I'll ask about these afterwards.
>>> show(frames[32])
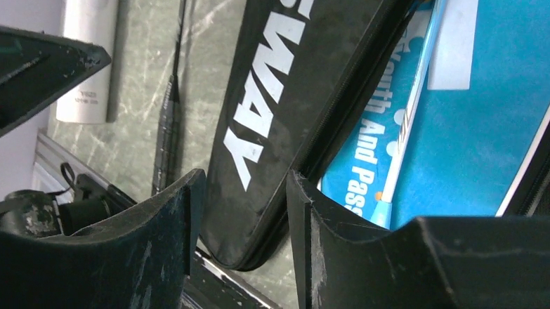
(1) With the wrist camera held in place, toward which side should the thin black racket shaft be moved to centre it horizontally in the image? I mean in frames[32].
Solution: right
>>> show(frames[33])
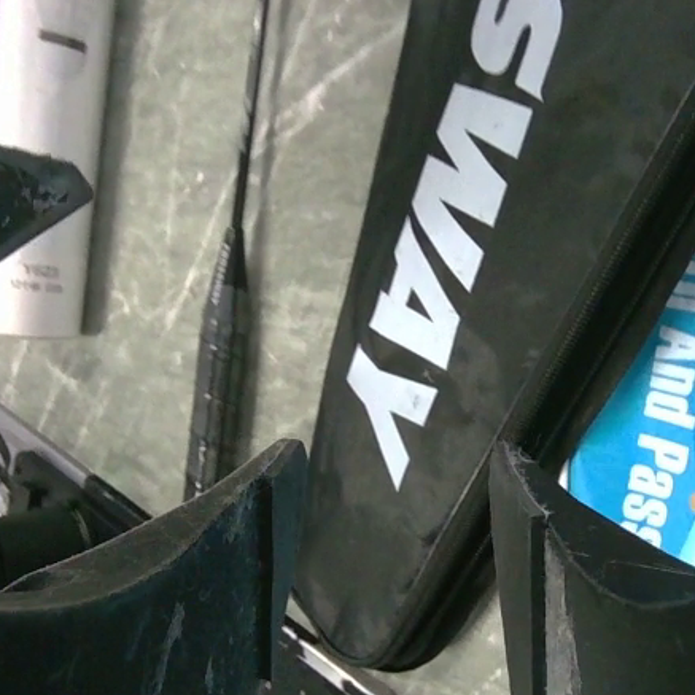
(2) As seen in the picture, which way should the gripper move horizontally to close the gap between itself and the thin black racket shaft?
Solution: left
